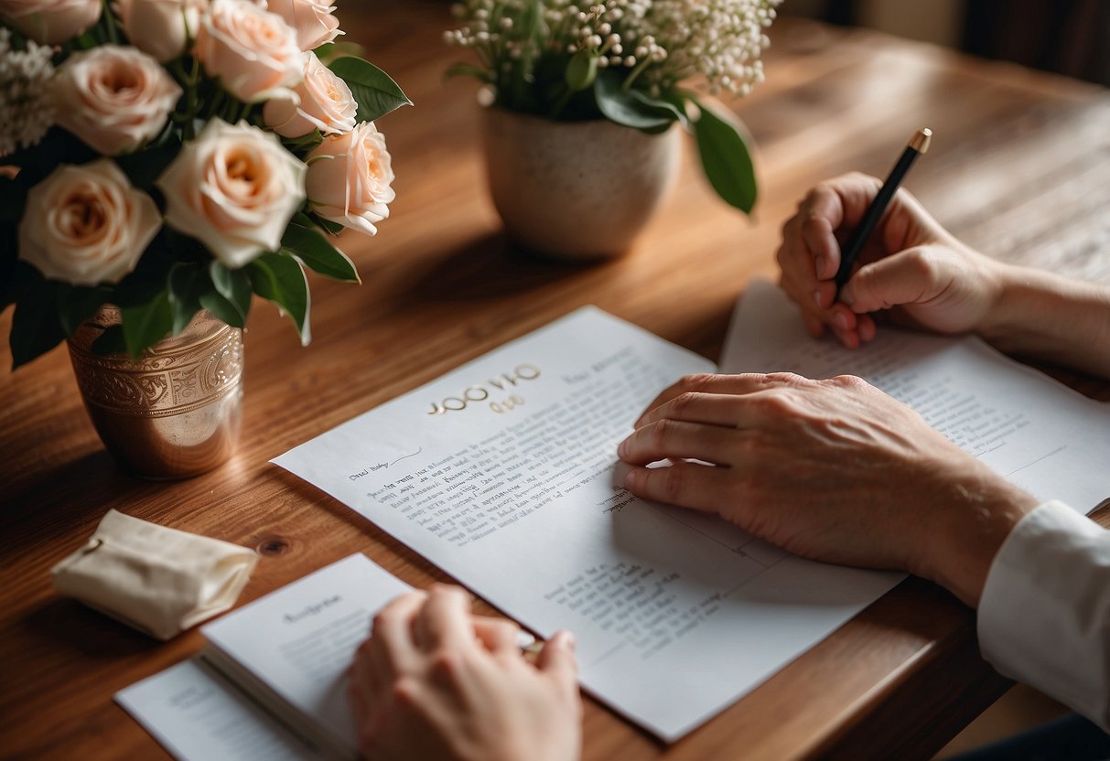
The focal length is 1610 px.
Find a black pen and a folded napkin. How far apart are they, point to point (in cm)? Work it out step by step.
Black pen: at (879, 208), depth ≈ 93.1 cm
Folded napkin: at (154, 574), depth ≈ 72.3 cm
Gap across the image ≈ 41.2 cm
Depth gap = 93.1 - 72.3 = 20.8 cm
Straight-line distance = √(gap across the image² + depth gap²) = √(41.2² + 20.8²) = 46.2 cm
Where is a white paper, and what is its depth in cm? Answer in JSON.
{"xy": [581, 530], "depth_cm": 78.1}
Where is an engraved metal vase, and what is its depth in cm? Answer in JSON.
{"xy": [165, 397], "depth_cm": 78.3}
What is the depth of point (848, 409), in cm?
79.3
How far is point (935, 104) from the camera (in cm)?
125.8
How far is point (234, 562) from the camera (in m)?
0.742
